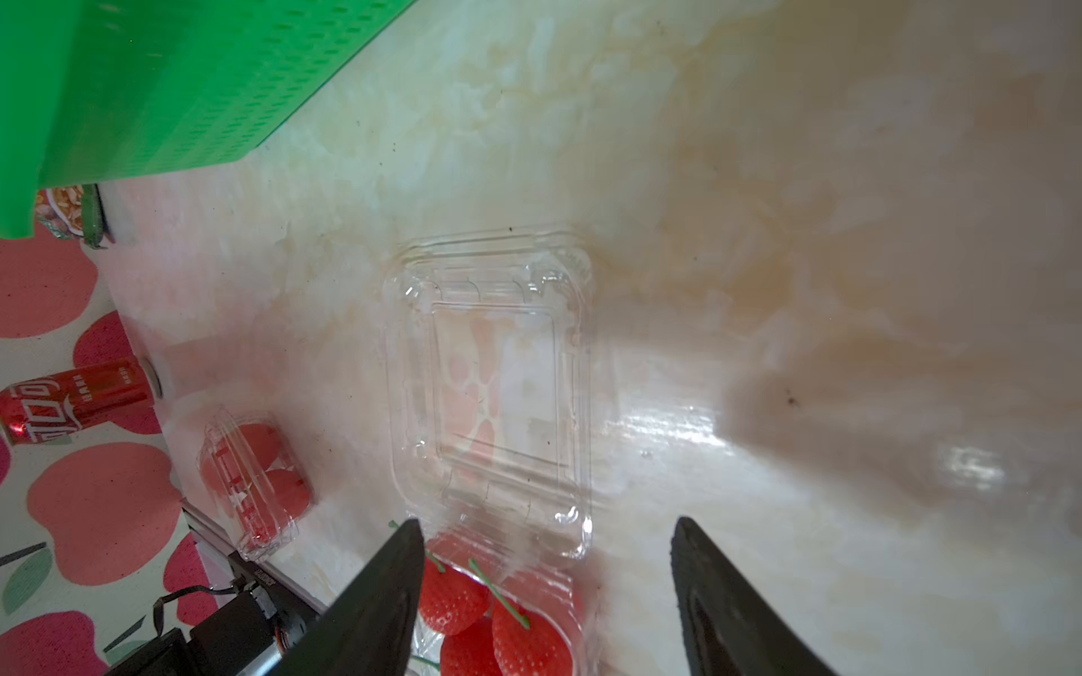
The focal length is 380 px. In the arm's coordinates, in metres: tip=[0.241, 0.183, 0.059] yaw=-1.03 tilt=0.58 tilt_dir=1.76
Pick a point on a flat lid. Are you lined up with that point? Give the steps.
Flat lid: at (491, 379)
Spot straight below the gripper: (616, 447)
Error right in the picture ≈ -0.057 m
Error up in the picture ≈ 0.012 m
Picture right, in the arm's axes = (cos(yaw), sin(yaw)) = (cos(-1.03), sin(-1.03)) = (0.515, -0.857)
Picture up, in the arm's axes = (-sin(yaw), cos(yaw)) = (0.857, 0.515)
Move = error right * picture right + error up * picture up = -0.057 * (0.515, -0.857) + 0.012 * (0.857, 0.515) = (-0.019, 0.055) m
Goal = tip + move = (0.241, 0.183) + (-0.019, 0.055) = (0.222, 0.238) m
Length of the move = sqrt((-0.019)^2 + 0.055^2) = 0.058 m
Lined up (within 0.02 m)? 0.058 >= 0.02, so no
